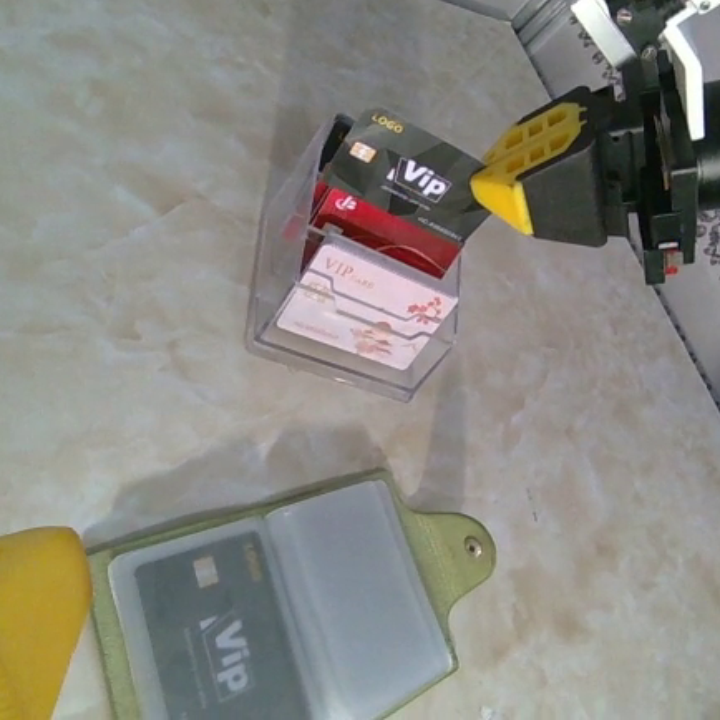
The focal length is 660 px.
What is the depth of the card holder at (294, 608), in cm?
30.0
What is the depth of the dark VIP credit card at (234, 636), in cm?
25.4
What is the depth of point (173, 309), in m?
0.320
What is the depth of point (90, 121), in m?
0.338
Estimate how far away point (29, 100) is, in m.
0.321
